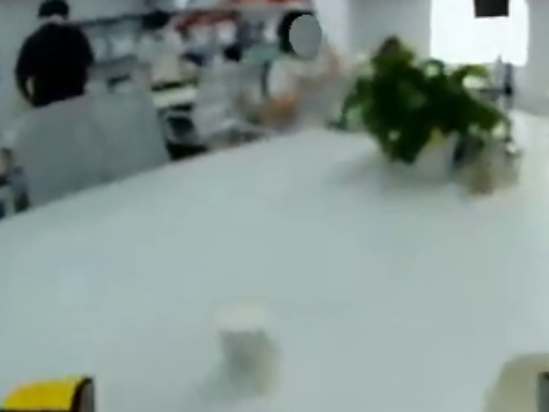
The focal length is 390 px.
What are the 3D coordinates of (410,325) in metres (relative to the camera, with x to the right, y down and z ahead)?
(0.159, 0.140, 0.425)

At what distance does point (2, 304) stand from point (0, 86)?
4583 millimetres

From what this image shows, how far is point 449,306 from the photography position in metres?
0.445

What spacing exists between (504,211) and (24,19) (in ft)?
17.137

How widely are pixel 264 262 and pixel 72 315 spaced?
0.995 feet

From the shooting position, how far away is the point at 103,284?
56.6 cm

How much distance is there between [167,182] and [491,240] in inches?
31.07

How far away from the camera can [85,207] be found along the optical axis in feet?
2.942

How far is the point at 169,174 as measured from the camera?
3.504 feet

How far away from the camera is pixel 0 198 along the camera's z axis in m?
1.767

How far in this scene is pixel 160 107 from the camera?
9.019 ft

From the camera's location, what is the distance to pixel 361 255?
1.916 feet

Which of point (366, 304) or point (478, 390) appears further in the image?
point (366, 304)

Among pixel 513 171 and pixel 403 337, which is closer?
pixel 403 337

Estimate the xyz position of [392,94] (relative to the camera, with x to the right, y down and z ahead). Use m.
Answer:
(0.240, -0.231, 0.756)

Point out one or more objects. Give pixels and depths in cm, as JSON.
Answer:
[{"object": "potted plant", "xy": [418, 114], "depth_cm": 75.3}]

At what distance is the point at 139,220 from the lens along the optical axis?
2.573 ft

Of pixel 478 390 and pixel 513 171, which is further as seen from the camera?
pixel 513 171
